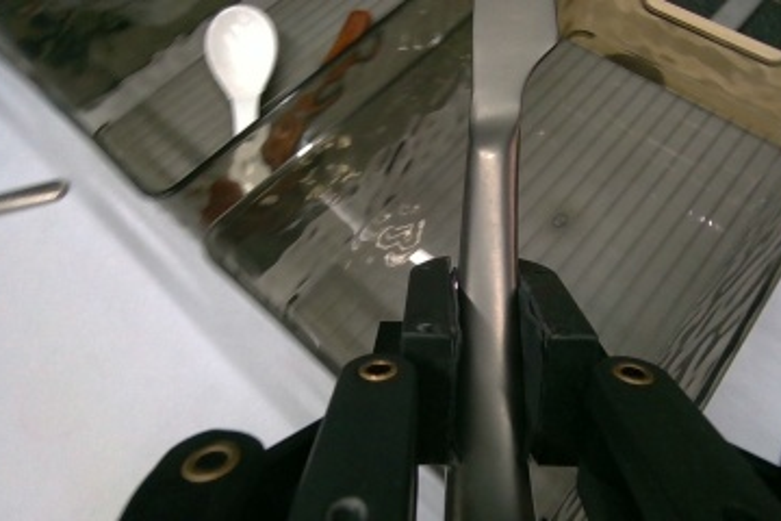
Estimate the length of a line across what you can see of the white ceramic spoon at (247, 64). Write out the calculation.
Actual span ≈ 3.9 cm
Endpoints: (215, 77), (276, 53)
Span in the image = sqrt((276 - 215)^2 + (77 - 53)^2) = 66 px
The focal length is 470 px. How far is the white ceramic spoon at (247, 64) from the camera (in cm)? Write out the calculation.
Distance from the camera = focal length * actual span / span in the image = 470 * 3.9 / 66 = 27.8 cm
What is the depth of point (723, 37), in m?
0.250
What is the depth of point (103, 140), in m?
0.282
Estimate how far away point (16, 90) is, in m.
0.307
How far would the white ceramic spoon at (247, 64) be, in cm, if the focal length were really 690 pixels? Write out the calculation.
Distance from the camera = focal length * actual span / span in the image = 690 * 3.9 / 66 = 40.8 cm
